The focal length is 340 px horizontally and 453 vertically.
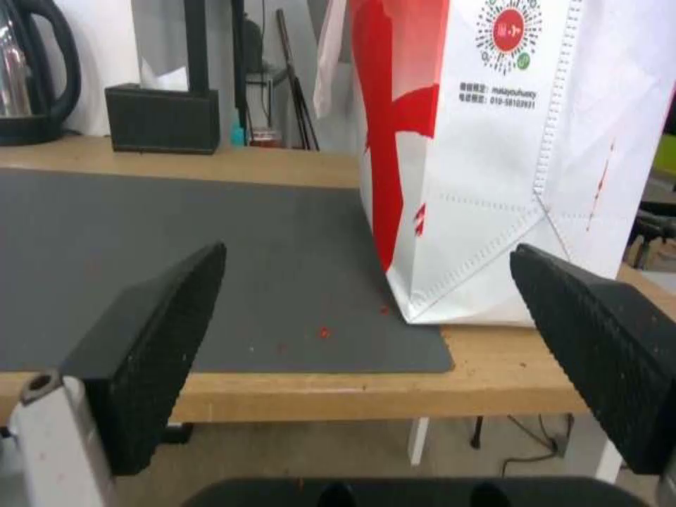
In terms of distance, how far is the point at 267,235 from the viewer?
455mm

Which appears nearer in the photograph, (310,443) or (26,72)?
(26,72)

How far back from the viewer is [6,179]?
516 millimetres

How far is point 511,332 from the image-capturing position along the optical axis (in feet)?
1.074

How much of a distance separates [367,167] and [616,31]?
0.216m

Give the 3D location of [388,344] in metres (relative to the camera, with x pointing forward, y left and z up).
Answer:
(0.299, -0.043, -0.059)

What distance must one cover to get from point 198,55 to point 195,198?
1.311 feet

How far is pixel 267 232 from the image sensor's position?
0.463 meters

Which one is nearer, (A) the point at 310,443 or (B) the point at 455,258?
(B) the point at 455,258

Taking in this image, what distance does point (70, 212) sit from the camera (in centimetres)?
44.6

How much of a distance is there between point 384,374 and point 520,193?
0.156m

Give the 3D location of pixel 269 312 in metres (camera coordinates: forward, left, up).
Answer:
(0.324, 0.066, -0.041)

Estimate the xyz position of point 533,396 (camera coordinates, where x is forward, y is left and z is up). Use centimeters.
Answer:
(27.6, -15.8, -8.6)

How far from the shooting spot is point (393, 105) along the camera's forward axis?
0.298 metres

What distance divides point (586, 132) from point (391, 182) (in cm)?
15.5

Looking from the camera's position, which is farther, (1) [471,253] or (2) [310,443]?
(2) [310,443]

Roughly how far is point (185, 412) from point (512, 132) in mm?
294

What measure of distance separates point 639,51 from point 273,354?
0.325 m

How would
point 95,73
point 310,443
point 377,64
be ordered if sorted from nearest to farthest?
1. point 377,64
2. point 95,73
3. point 310,443

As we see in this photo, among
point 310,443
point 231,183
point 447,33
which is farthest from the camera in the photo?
point 310,443

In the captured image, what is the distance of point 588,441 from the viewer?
0.417 meters

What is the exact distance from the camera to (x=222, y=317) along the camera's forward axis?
1.017ft

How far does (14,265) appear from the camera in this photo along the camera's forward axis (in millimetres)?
337
